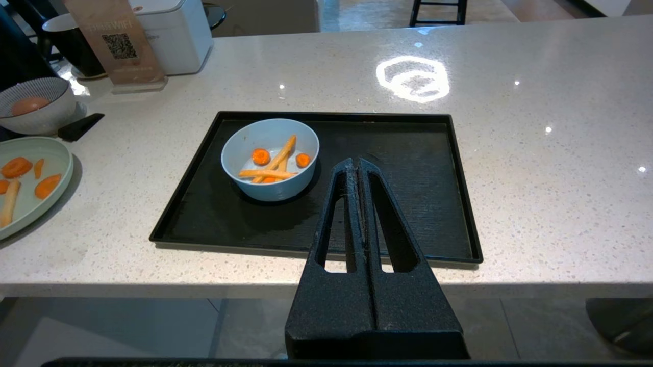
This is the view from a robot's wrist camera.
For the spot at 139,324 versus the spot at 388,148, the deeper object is the spot at 139,324.
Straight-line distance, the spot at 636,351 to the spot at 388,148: 116.1 cm.
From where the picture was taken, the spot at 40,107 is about 48.7 cm away.
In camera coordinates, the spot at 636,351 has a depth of 101.2 cm.
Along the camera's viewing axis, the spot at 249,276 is 35.4 cm out.
